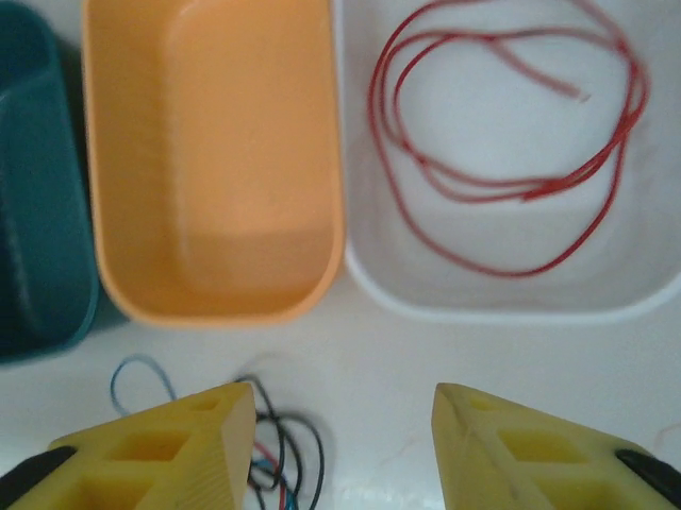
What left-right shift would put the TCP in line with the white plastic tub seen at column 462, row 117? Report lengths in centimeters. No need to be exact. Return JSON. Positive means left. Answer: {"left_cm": -7}
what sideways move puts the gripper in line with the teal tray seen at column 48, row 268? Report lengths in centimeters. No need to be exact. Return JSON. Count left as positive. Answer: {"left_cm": 25}
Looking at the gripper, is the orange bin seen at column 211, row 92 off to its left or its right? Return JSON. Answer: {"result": "left"}
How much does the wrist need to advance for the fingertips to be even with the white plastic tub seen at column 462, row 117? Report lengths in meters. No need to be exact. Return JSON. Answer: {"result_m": 0.20}
